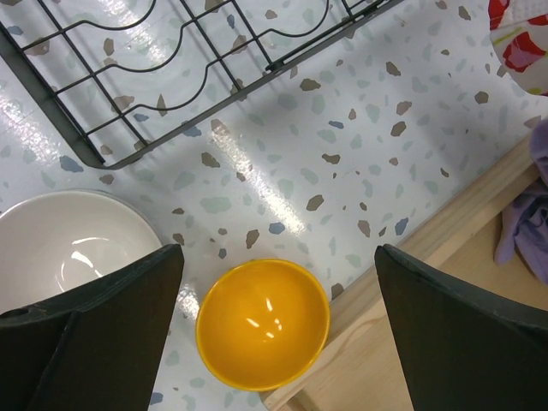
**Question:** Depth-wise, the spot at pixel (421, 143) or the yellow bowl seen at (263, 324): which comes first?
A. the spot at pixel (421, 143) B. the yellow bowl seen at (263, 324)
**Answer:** B.

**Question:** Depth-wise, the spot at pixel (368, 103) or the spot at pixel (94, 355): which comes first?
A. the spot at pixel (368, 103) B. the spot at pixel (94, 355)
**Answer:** B.

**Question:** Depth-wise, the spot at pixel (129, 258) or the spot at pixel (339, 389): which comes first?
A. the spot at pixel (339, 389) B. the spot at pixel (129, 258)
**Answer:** B.

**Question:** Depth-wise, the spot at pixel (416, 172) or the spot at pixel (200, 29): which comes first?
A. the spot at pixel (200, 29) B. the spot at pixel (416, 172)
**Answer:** A.

